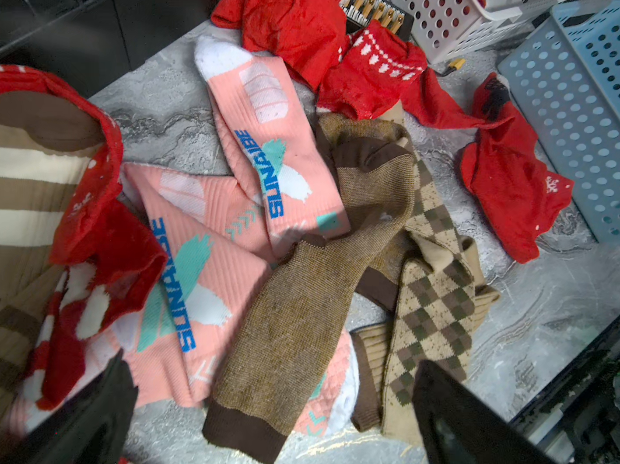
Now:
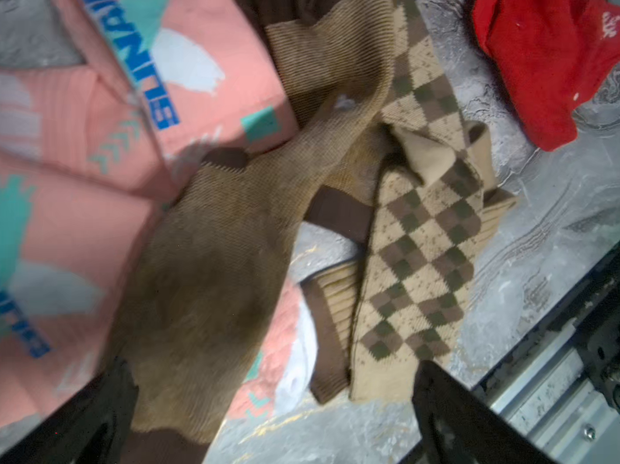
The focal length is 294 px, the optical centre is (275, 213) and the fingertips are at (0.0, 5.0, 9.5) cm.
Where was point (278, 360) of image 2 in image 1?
[336, 381]
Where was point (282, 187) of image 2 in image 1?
[348, 261]
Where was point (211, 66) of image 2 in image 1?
[305, 186]
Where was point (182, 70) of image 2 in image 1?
[290, 187]
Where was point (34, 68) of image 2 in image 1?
[203, 175]
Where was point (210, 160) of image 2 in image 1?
[304, 239]
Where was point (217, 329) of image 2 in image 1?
[303, 347]
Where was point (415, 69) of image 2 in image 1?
[425, 200]
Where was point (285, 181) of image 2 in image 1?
[350, 257]
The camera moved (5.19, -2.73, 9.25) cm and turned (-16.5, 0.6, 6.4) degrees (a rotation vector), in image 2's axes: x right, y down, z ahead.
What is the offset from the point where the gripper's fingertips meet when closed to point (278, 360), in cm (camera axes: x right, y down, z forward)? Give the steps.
Same point in image 1: (336, 381)
Lens distortion: small
With the camera's turn undone = (336, 381) rotated by (16.5, -0.6, -6.4) degrees = (339, 276)
Shift in y = 276 - 360 = -84 px
Pixels from centre = 276 - 213 = 63 px
Depth = (focal length * move down - pixels from centre * move ahead) / shift = (294 * (-2.73) - 63 * 9.25) / (-84) = (-802.62 - 582.75) / (-84) = -1385.37 / (-84) = 16.5 cm
Right of the camera ≈ 0.1 cm
Down from the camera ≈ 7.8 cm
Offset = (right, down, depth) - fingertips = (0.1, 7.8, 16.5) - (0.0, 5.0, 9.5) = (0.1, 2.8, 7.0) cm
Between the fingers? no
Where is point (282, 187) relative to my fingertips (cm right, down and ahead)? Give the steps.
Same point in image 1: (348, 261)
Lens distortion: small
With the camera's turn undone = (348, 261) rotated by (16.5, -0.6, -6.4) degrees = (345, 168)
Shift in x = 345 - 282 = 63 px
Pixels from centre = 345 - 275 = 70 px
Depth = (focal length * move right - pixels from centre * move ahead) / shift = (294 * 5.19 - 70 * 9.25) / 63 = (1525.86 - 647.5) / 63 = 878.36 / 63 = 13.9 cm
Right of the camera = (x - centre x) * depth / focal length = (282 - 275) * 13.9 / 294 = 0.3 cm
Down from the camera = (y - centre y) * depth / focal length = (187 - 213) * 13.9 / 294 = -1.2 cm
Offset = (right, down, depth) - fingertips = (0.3, -1.2, 13.9) - (0.0, 5.0, 9.5) = (0.3, -6.2, 4.4) cm
Between the fingers? no
